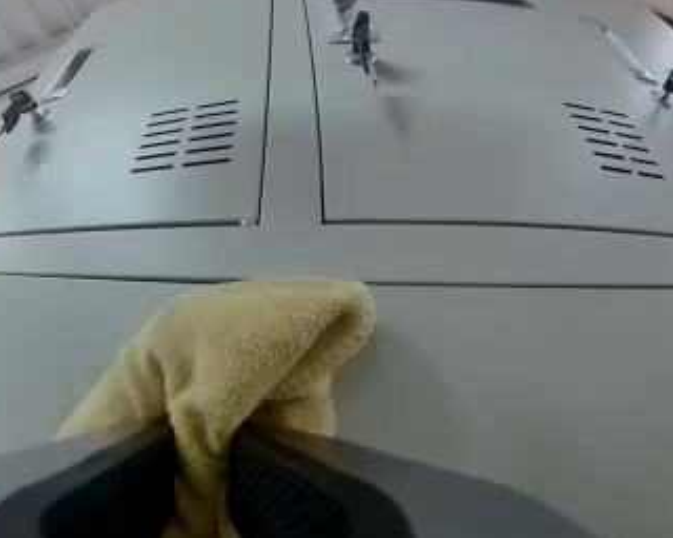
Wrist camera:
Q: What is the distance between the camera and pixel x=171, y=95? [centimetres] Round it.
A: 20 centimetres
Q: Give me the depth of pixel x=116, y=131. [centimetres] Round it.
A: 18 centimetres
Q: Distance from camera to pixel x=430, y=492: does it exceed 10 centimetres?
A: No
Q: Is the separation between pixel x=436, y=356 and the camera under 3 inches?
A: No
